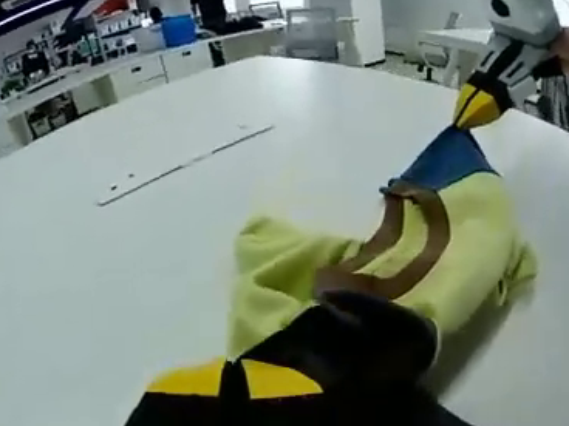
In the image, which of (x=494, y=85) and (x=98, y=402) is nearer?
(x=98, y=402)

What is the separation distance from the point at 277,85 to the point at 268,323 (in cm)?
66.6

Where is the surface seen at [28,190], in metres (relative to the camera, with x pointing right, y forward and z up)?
(-0.486, 0.486, 0.049)

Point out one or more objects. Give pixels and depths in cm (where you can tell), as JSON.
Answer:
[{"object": "white worktop", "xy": [31, 263], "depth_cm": 30.8}, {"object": "garment", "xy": [416, 255]}]

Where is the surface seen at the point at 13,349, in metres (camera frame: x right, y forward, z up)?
(-0.246, 0.204, -0.128)

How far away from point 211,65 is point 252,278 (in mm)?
2456

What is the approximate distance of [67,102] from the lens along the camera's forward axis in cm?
345.0

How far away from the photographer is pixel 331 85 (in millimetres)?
711

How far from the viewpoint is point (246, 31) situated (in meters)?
2.436

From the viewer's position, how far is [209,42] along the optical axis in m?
2.247

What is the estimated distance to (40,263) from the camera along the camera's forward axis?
1.003 feet

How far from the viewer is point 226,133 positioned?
0.533 meters

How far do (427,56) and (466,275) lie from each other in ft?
10.266

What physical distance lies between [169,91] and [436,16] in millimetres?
4309

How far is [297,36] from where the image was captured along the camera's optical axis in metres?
2.606

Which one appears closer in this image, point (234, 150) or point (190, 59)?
point (234, 150)

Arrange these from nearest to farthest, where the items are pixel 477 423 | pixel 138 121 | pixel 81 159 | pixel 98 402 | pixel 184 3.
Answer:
pixel 477 423
pixel 98 402
pixel 81 159
pixel 138 121
pixel 184 3

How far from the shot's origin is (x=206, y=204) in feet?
1.213
